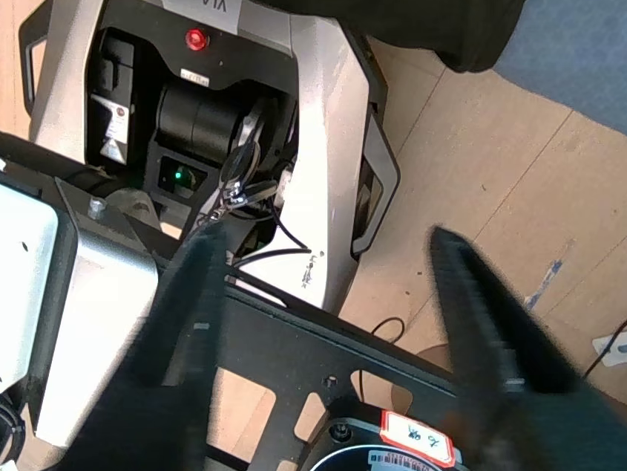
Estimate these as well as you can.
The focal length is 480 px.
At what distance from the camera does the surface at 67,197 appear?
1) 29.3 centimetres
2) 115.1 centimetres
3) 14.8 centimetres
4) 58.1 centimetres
1
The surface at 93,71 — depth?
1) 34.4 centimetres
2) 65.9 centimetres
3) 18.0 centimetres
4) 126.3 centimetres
2
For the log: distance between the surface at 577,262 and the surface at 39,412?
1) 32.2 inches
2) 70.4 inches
1
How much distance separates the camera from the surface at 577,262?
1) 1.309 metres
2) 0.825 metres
2
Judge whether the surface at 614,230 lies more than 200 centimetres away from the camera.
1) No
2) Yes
1
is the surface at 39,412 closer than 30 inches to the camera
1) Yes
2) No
1
